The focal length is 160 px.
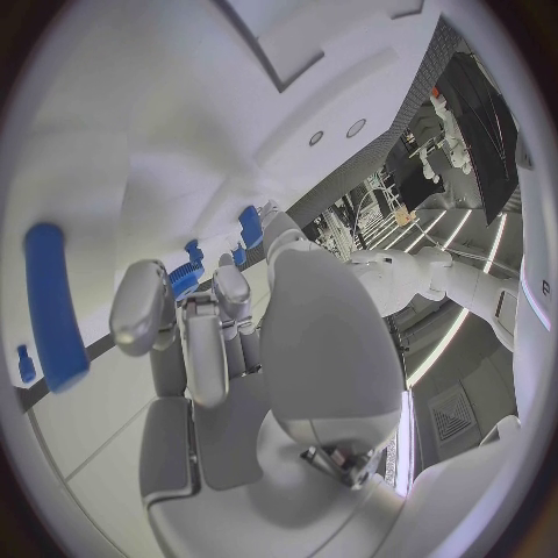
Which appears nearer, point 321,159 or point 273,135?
point 273,135

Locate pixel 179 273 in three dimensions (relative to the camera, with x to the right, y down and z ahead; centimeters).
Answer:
(-10.8, -0.5, 16.2)

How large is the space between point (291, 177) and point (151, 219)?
12.1 cm

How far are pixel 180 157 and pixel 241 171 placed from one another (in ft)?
0.151

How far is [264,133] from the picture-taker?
0.077 metres

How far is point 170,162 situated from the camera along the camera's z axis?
2.19 inches

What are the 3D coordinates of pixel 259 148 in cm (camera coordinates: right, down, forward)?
(-0.9, -6.7, 8.6)

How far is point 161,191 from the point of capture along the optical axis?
65mm

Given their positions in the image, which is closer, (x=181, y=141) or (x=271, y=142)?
(x=181, y=141)

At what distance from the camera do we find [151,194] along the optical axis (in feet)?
0.202

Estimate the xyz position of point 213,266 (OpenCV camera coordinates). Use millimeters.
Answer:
(-105, -17, 261)

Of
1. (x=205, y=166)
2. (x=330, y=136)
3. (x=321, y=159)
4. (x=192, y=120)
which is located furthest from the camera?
(x=321, y=159)

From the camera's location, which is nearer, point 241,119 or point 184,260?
point 241,119

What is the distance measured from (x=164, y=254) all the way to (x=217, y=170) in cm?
7.8

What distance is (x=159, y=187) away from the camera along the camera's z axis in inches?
2.47

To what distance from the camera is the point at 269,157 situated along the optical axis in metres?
0.091

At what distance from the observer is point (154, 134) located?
0.129ft

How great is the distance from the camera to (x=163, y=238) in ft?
0.325

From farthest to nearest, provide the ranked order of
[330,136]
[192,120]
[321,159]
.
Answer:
[321,159] → [330,136] → [192,120]

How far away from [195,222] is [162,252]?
0.036 m

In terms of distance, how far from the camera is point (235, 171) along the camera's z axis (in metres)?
0.093

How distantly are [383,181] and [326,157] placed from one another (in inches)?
160.32

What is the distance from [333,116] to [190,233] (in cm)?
13.1
